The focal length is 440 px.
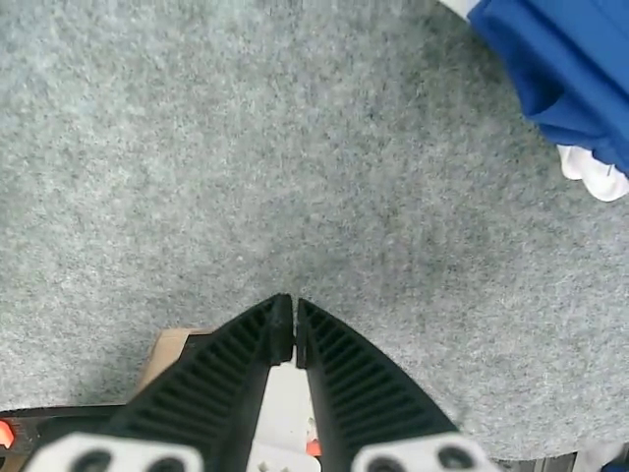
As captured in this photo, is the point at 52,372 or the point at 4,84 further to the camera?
the point at 52,372

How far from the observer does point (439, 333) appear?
226mm

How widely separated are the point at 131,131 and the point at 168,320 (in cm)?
9.7

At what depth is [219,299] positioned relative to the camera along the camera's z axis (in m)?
0.22

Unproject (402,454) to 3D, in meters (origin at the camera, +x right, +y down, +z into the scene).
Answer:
(0.013, 0.036, 0.074)

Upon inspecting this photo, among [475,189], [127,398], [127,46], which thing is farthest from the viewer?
[127,398]

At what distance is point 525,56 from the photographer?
130 mm

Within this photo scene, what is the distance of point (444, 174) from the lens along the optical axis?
0.19 meters

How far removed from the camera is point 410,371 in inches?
9.44

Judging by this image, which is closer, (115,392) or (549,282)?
(549,282)

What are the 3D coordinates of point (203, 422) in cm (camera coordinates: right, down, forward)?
(-2.3, 3.5, 8.5)

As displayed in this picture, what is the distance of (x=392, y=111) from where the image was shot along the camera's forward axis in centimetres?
17.6

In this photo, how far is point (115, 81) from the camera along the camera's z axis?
175mm

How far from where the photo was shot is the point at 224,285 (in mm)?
215

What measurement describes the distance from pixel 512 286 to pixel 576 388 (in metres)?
0.08

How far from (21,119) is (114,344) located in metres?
0.12

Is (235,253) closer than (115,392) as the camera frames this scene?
Yes

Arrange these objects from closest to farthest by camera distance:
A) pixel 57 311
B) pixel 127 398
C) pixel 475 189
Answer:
pixel 475 189 < pixel 57 311 < pixel 127 398

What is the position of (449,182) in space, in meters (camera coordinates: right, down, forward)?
(0.053, -0.023, 0.189)

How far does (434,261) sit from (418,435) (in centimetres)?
13.3

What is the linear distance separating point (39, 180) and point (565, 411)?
292mm

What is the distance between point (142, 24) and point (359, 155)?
0.314ft

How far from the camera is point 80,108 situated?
0.18 m
